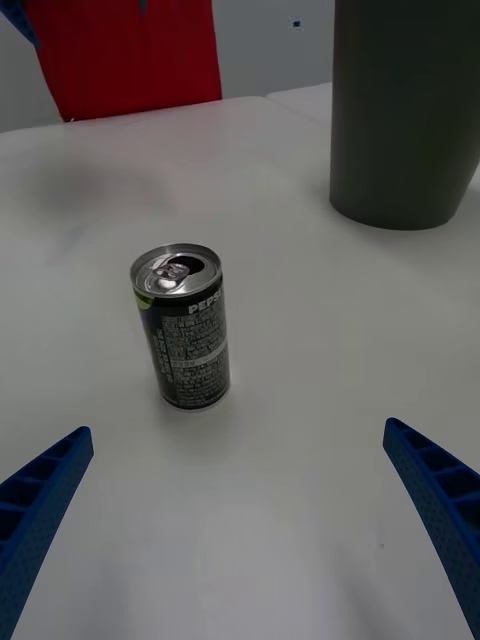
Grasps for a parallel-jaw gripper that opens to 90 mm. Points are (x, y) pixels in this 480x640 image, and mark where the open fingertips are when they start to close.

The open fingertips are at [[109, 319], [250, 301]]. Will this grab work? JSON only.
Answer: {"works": true}

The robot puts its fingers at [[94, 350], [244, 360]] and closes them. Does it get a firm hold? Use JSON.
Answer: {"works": false, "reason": "slips"}

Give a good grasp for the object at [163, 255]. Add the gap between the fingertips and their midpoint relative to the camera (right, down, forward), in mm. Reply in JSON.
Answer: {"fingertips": [[120, 316], [240, 300]], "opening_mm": 74, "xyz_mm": [-33, -9, 242]}

